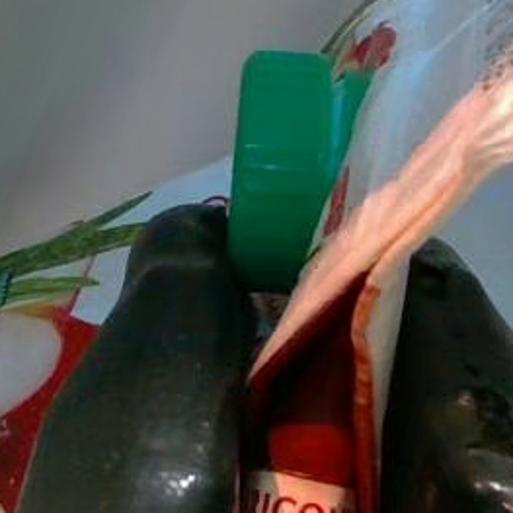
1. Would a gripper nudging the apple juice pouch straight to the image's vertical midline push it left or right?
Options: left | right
left
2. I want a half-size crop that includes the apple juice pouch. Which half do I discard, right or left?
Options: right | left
left
